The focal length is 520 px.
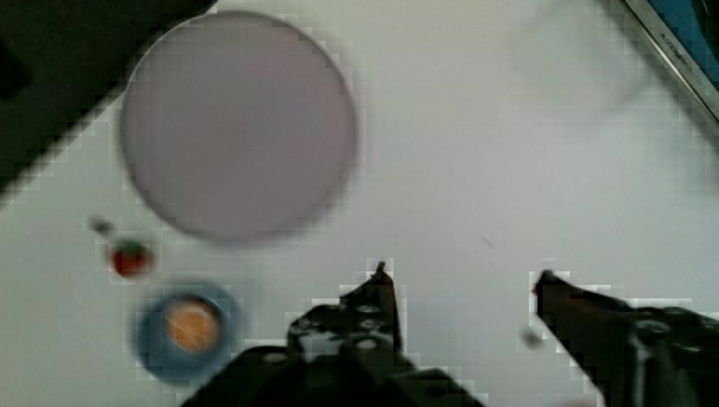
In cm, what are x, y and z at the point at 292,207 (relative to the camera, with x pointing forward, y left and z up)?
(56.9, 8.2, -1.1)

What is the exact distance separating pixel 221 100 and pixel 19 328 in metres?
0.321

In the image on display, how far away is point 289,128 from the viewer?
1.844 ft

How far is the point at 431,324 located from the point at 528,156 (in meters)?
0.214

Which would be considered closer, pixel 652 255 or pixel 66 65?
pixel 652 255

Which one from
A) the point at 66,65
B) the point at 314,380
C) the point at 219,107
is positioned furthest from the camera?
the point at 66,65

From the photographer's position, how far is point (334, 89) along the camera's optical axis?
0.573m

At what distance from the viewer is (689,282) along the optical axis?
58.6cm

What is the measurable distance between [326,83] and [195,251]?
23.0 centimetres

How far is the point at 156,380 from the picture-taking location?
1.832ft

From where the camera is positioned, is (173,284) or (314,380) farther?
(173,284)

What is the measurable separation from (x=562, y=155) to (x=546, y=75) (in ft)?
0.299

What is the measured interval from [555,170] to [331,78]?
10.54 inches

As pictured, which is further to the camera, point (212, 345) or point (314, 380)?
point (212, 345)

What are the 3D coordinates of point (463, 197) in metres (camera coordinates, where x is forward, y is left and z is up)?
(0.577, -0.106, 0.000)

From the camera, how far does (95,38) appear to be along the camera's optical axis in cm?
136.2

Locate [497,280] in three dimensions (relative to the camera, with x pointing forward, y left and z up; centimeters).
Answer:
(57.5, -14.3, -9.1)

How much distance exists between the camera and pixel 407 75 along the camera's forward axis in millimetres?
578

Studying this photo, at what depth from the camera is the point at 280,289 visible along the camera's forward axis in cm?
56.6

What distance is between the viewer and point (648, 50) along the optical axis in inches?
23.45

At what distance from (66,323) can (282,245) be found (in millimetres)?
239

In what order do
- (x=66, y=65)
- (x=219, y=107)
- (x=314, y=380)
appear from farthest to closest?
(x=66, y=65) → (x=219, y=107) → (x=314, y=380)

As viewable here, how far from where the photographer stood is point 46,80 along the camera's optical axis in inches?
53.49
